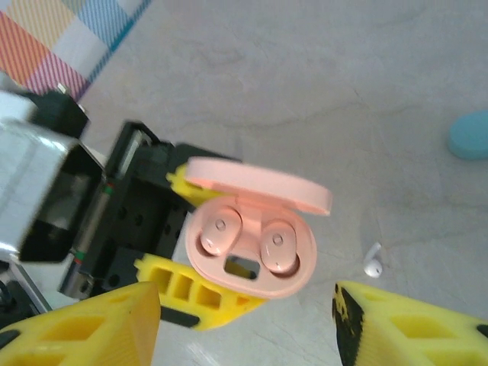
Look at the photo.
Which side of the image, left or right, is nearer to the white earbud located at <374, 268>? right
If the camera swivels sideways, in which direction, left or right, does the white earbud located at <374, 268> get centred before it is lost? right
